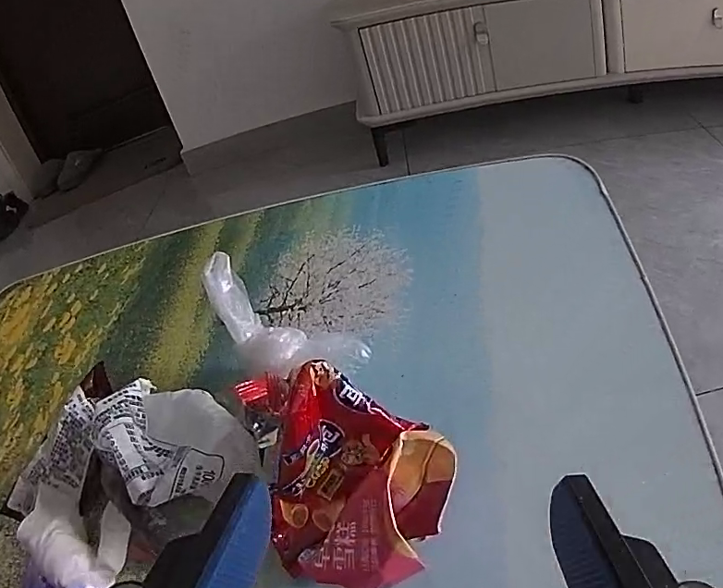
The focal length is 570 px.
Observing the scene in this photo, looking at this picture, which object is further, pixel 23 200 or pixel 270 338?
pixel 23 200

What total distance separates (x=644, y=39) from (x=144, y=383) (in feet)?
4.62

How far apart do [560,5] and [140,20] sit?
115.7cm

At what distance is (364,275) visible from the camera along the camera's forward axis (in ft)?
1.16

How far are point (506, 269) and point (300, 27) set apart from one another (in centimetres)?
137.9

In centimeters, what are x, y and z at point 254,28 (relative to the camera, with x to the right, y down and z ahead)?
(-31.1, -75.3, 147.0)

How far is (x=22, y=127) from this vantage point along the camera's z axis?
2234 millimetres

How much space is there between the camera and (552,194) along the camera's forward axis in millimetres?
363

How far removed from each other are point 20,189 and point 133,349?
2383 mm

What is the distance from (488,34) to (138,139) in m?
1.64

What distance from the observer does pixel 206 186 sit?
1.68m

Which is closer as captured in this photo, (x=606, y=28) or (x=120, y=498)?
(x=120, y=498)

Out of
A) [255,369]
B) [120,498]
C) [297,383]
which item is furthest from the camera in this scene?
[255,369]

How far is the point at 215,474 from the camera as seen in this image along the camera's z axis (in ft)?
0.72

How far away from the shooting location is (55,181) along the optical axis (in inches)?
85.56

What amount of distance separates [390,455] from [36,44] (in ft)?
8.44

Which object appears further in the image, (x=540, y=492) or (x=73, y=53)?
(x=73, y=53)

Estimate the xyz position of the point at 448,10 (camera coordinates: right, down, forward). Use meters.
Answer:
(0.186, -0.653, 1.179)

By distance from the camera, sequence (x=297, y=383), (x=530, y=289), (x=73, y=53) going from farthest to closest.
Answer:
1. (x=73, y=53)
2. (x=530, y=289)
3. (x=297, y=383)

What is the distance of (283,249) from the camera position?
40.1 centimetres

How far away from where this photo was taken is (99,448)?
0.23m

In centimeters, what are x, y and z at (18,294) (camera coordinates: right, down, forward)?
(-34.4, -0.6, 49.7)

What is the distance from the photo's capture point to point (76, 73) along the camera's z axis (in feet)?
6.87
